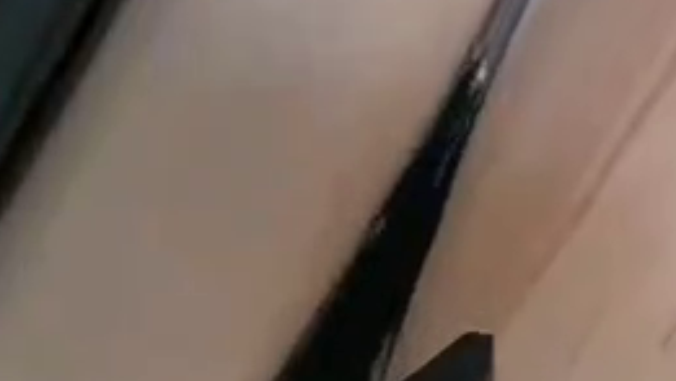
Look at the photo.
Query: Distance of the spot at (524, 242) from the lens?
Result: About 127 millimetres.
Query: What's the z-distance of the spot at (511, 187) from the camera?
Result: The depth is 126 millimetres.
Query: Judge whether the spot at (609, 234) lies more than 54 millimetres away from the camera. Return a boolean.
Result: true
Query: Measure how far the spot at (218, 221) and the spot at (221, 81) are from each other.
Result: It's about 20 millimetres.
